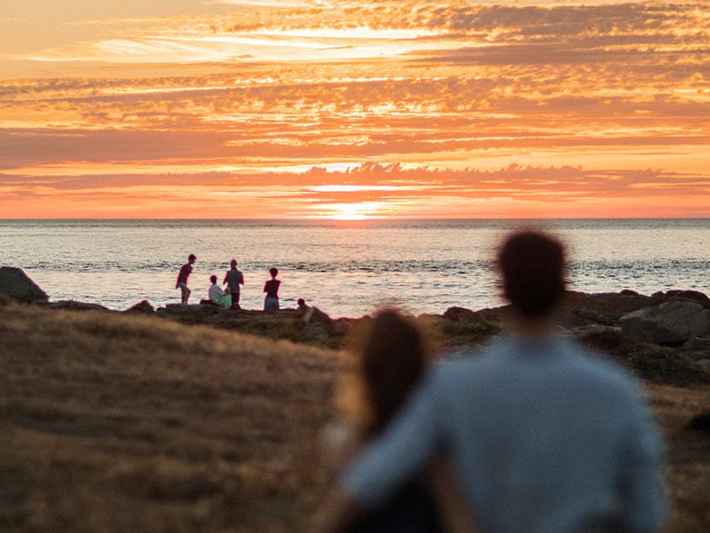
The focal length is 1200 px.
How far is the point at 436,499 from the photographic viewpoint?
4.17 m

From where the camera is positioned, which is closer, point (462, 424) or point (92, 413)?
point (462, 424)

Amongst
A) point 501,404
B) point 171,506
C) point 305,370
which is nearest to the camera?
point 501,404

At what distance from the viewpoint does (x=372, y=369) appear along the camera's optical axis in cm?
437

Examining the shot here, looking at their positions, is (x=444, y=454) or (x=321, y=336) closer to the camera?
(x=444, y=454)

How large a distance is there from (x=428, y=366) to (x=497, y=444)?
1.90ft

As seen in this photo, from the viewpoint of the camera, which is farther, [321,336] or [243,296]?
[243,296]

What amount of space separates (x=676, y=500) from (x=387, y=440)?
31.3ft

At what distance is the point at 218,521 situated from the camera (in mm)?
9195

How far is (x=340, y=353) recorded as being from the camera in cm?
2312

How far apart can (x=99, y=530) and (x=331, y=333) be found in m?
23.8

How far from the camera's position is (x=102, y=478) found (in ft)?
34.6

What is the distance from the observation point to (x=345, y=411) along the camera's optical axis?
4633 millimetres

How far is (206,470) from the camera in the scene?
11089 mm

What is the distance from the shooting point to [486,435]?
3994 mm

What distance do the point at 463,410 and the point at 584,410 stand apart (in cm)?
40

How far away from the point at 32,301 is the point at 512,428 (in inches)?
1509

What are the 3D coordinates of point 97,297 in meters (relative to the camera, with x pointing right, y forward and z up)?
(-15.04, 69.29, -1.83)

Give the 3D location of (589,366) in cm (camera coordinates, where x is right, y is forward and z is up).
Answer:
(78, 404, -33)

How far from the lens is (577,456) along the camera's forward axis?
4.03m

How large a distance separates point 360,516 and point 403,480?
1.03ft

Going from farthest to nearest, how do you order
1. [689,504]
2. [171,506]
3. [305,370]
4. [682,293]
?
[682,293] > [305,370] > [689,504] > [171,506]

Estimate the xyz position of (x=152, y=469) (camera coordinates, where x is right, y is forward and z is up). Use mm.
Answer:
(-1865, 10908, -1863)
